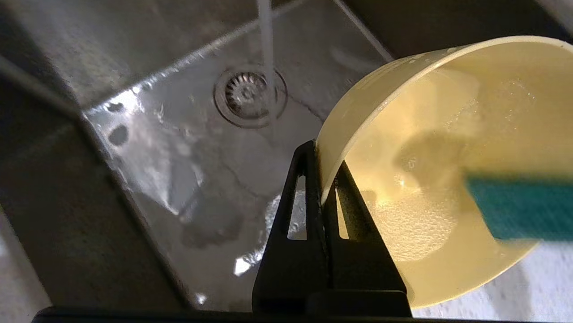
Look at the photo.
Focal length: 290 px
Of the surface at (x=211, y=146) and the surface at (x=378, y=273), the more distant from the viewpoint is the surface at (x=211, y=146).
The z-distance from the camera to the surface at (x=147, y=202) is 35.9 centimetres.
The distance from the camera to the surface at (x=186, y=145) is 37.8 centimetres.
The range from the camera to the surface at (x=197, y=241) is 35.9 centimetres.
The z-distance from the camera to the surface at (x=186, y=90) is 38.9 centimetres.
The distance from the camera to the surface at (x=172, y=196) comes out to 36.5 centimetres.
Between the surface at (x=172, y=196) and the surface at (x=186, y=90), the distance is 14.2 centimetres.
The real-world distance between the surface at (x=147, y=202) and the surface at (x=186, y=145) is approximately 8.5 centimetres.
